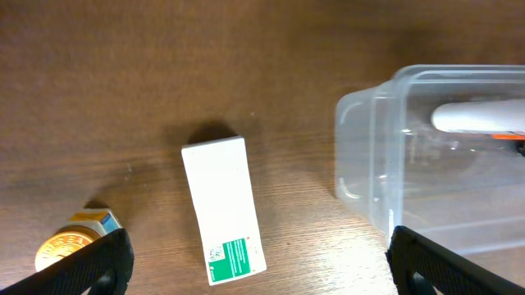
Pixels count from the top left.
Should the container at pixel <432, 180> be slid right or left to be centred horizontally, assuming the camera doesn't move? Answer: left
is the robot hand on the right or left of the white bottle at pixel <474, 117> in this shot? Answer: left
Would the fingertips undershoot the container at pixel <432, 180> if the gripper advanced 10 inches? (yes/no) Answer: no
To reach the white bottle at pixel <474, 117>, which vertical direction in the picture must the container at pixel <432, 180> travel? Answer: up
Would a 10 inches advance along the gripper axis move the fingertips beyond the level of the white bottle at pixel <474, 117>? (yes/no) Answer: yes
